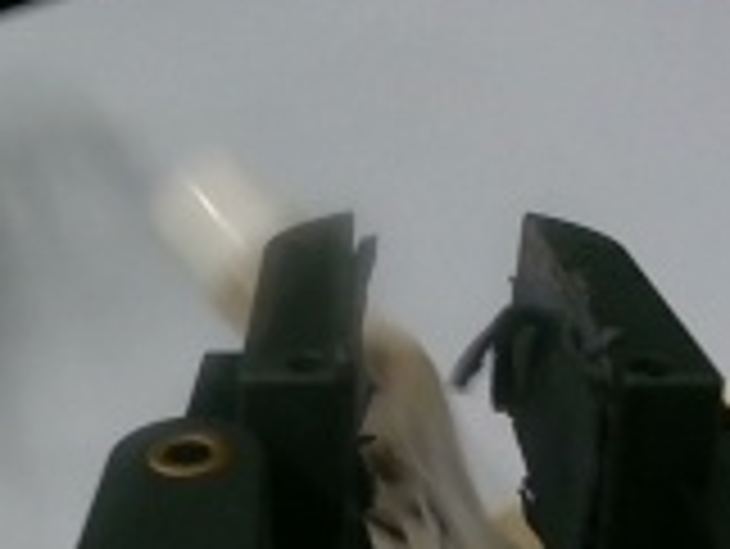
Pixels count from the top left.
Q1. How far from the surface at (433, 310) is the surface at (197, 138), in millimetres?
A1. About 172 mm

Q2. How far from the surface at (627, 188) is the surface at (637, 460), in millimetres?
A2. About 335 mm

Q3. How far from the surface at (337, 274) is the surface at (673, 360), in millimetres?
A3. About 32 mm

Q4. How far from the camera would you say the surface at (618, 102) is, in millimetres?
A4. About 445 mm

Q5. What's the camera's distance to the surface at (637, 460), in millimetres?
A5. About 76 mm

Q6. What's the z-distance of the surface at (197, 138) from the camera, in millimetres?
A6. About 470 mm

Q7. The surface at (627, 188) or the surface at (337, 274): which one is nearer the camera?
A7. The surface at (337, 274)

